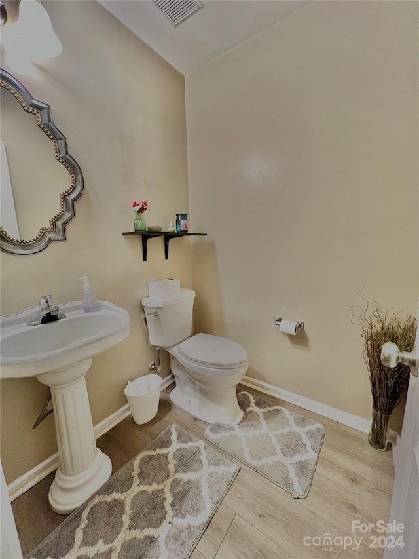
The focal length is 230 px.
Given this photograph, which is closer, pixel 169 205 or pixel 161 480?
pixel 161 480

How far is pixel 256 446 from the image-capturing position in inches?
52.6

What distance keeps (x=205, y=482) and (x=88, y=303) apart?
1.08m

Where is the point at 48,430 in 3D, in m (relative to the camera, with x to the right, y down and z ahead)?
(-0.84, 0.79, 1.21)

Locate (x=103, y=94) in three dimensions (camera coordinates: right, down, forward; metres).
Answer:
(-0.62, -1.08, 1.35)

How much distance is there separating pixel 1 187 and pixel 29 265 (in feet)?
1.16

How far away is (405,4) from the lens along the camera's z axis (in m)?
1.12

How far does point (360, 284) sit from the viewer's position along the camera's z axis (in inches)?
53.4

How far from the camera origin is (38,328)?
3.45 feet

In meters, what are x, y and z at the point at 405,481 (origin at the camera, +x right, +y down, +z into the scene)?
(0.62, 0.64, 0.74)

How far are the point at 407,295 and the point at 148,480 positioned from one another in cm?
165

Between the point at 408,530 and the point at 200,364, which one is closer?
the point at 408,530

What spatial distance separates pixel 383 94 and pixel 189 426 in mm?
2183

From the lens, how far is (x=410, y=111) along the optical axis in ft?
3.73

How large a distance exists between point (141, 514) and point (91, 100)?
2.10 m

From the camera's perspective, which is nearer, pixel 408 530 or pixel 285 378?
pixel 408 530

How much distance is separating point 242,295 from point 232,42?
176cm

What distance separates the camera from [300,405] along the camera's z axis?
165 cm

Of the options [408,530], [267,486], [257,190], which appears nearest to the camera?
[408,530]

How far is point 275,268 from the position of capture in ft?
5.37

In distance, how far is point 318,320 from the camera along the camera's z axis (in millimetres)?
1515

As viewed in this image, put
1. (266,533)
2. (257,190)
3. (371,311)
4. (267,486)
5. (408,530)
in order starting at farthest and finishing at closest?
(257,190)
(371,311)
(267,486)
(266,533)
(408,530)

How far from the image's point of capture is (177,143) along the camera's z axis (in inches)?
72.4
